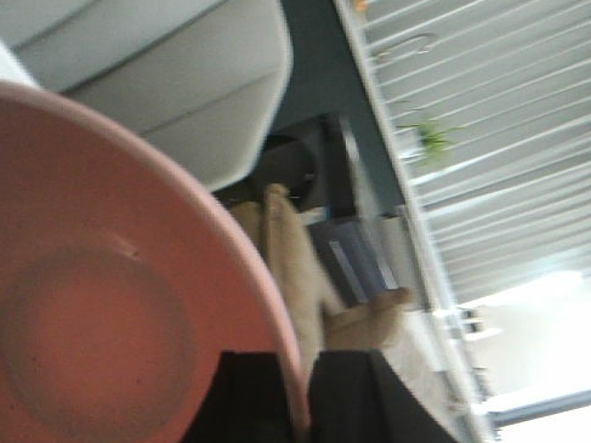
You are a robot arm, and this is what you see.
- nearest to cam (the spot at pixel (17, 437)|the spot at pixel (15, 77)): the spot at pixel (17, 437)
- nearest to cam (the spot at pixel (123, 35)|the spot at pixel (329, 430)): the spot at pixel (329, 430)
- more distant of the spot at pixel (112, 113) / the spot at pixel (23, 362): the spot at pixel (112, 113)
- distance from camera to the spot at pixel (243, 117): 103.8 cm
